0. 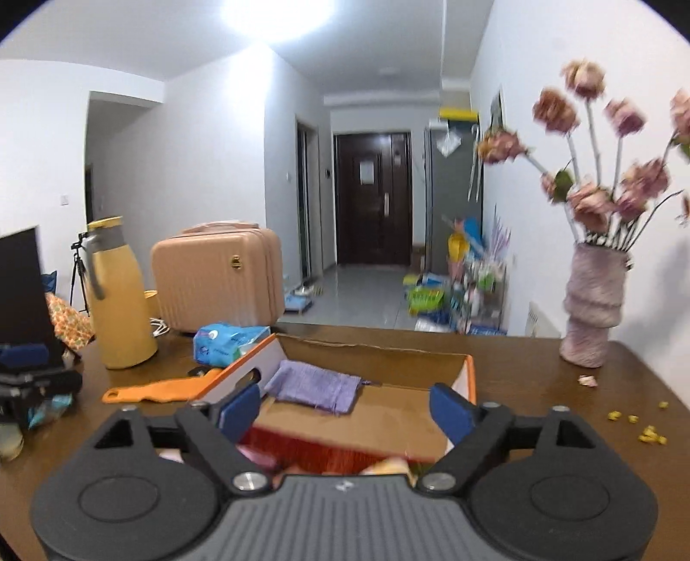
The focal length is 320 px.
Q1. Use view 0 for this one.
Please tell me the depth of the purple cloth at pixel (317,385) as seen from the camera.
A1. 0.5 m

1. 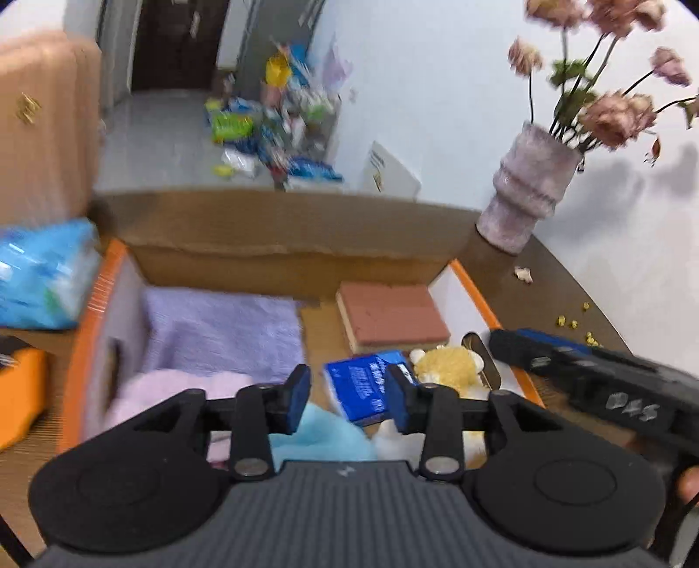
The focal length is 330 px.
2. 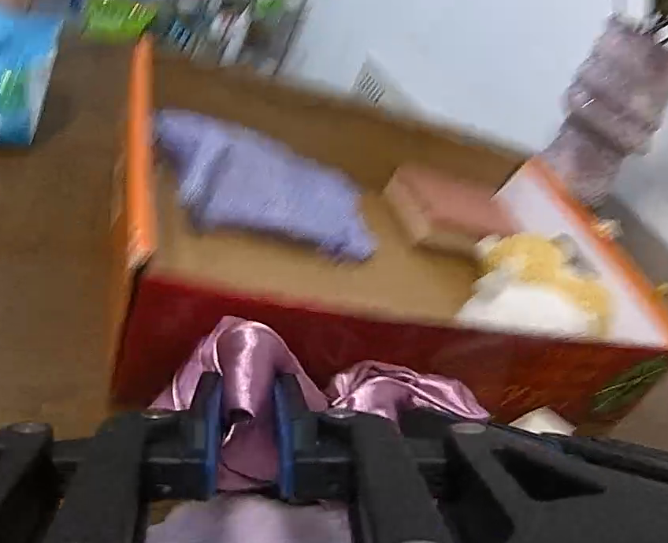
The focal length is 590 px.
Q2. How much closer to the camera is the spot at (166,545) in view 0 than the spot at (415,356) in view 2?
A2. 0.2 m

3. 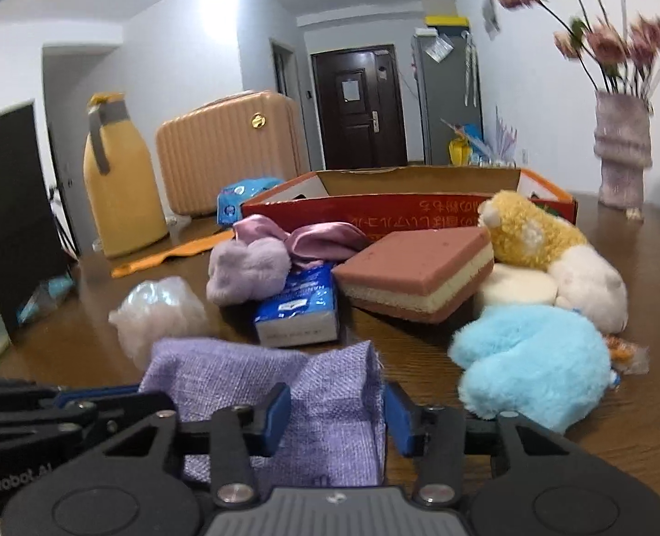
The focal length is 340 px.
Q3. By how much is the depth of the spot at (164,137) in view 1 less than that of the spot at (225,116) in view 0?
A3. 0.5 m

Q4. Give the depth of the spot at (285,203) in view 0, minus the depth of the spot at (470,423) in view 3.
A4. 3.2 m

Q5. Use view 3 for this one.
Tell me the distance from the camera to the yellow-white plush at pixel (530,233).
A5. 0.2 m

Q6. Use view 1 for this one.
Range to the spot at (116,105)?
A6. 2.6 m

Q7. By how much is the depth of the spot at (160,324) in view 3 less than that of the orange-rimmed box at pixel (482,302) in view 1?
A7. 0.1 m

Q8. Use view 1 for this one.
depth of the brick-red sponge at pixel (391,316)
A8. 0.3 m

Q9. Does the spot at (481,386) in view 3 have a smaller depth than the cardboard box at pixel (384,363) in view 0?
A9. yes

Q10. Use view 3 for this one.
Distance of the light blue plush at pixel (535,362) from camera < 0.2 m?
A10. yes

